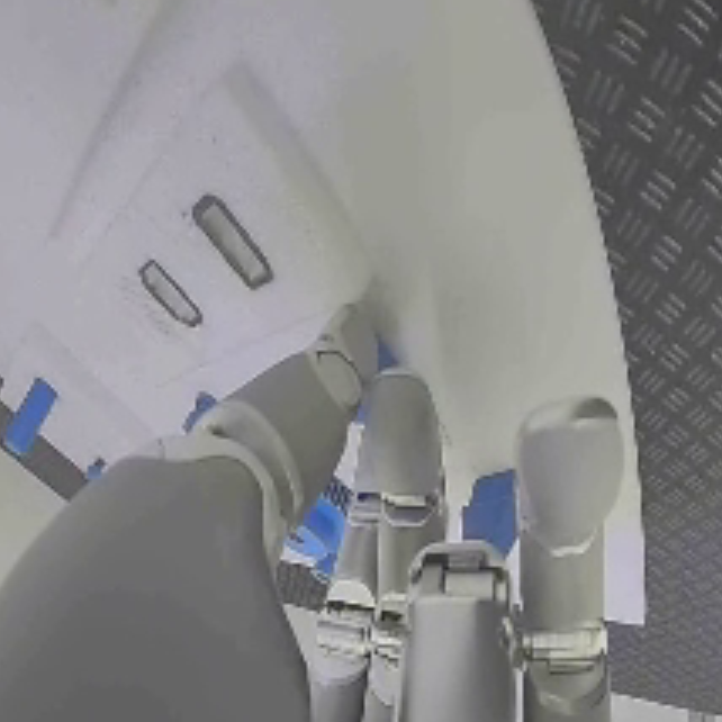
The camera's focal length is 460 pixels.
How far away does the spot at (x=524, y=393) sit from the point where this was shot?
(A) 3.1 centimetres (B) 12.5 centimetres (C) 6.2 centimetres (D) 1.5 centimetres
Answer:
(B) 12.5 centimetres
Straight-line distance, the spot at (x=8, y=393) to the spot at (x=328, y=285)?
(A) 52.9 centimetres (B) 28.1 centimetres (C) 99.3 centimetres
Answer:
(B) 28.1 centimetres
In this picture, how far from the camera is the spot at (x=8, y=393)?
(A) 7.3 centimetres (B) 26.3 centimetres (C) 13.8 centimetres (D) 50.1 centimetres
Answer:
(B) 26.3 centimetres
